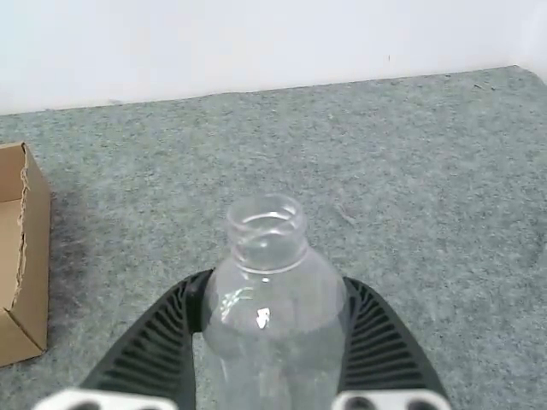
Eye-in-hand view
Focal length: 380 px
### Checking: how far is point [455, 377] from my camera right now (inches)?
Depth: 8.7 in.

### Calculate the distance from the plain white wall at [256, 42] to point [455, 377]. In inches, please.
Estimated: 13.2 in.

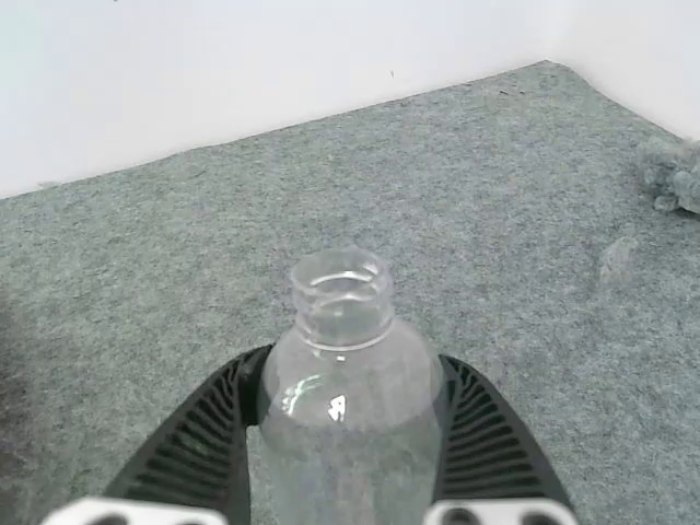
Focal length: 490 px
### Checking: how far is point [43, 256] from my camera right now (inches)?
Depth: 13.3 in.

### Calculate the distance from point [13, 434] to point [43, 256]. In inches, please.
Estimated: 5.1 in.

